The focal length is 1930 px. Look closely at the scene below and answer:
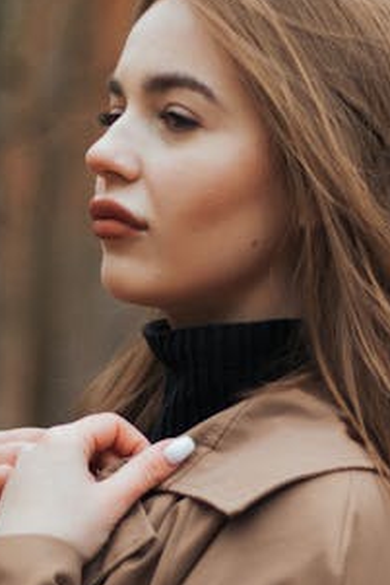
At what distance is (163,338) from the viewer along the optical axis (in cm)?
231

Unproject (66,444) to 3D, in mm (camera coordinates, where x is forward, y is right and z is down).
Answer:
(2133, -142, 168)

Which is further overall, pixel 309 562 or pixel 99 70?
pixel 99 70

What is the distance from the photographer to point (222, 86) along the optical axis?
2.19m

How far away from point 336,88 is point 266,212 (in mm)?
163

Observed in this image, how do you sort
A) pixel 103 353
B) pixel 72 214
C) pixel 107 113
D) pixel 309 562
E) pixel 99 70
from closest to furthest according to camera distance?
pixel 309 562 → pixel 107 113 → pixel 99 70 → pixel 103 353 → pixel 72 214

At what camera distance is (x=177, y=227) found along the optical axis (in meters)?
2.19

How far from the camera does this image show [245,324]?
7.36 ft

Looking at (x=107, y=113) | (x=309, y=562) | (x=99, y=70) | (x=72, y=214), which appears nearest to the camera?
(x=309, y=562)

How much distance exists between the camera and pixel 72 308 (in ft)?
85.4

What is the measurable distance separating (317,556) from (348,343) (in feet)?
1.03

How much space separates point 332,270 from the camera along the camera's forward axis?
2208mm

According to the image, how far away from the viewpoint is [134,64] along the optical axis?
7.37 feet

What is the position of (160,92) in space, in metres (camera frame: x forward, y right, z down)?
(2.22, -0.04, -0.23)

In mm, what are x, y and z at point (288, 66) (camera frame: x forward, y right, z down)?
(2177, 105, -254)

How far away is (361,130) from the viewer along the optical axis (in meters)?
2.22

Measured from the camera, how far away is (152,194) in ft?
7.17

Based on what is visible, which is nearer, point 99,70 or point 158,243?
point 158,243

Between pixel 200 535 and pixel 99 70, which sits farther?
pixel 99 70

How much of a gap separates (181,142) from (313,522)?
0.48m

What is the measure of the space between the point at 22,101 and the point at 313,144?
15653 mm

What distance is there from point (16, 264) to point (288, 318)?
20.6 m

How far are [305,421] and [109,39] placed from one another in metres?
15.4
